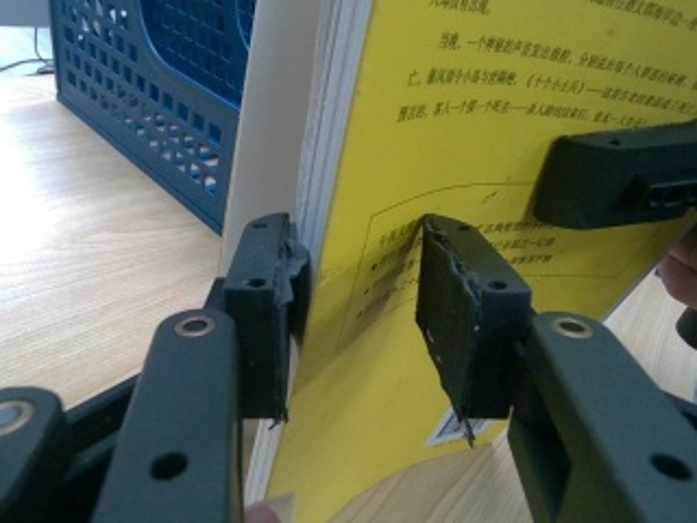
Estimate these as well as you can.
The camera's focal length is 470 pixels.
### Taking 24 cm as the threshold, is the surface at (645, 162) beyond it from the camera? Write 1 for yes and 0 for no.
0

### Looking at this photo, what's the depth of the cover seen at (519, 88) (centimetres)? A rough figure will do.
The depth is 12 cm.

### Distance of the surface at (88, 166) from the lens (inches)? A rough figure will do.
Estimated at 14 in.

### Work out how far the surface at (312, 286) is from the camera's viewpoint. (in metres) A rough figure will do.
Close to 0.10 m.

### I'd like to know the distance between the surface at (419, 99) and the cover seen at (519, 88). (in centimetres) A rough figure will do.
Around 3 cm, point to point.

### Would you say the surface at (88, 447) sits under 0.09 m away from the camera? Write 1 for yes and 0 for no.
1

